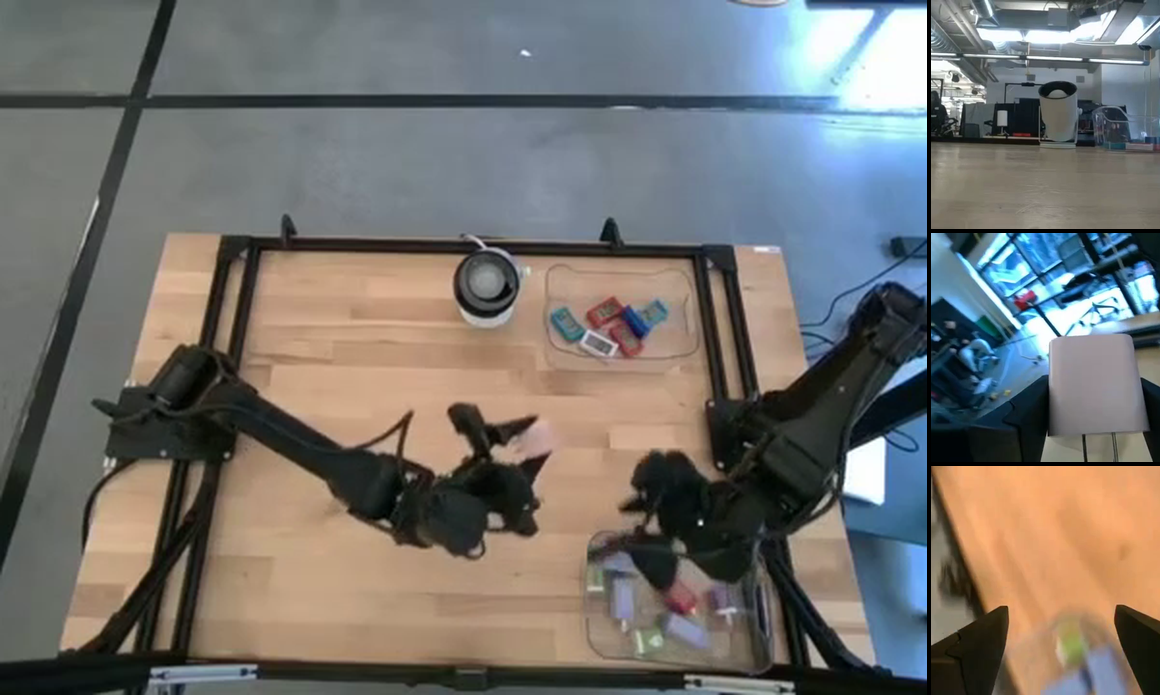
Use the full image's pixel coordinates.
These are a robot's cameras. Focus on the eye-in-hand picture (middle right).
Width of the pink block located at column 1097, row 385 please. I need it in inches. 1.6in
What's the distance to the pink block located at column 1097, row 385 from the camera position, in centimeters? 8.9cm
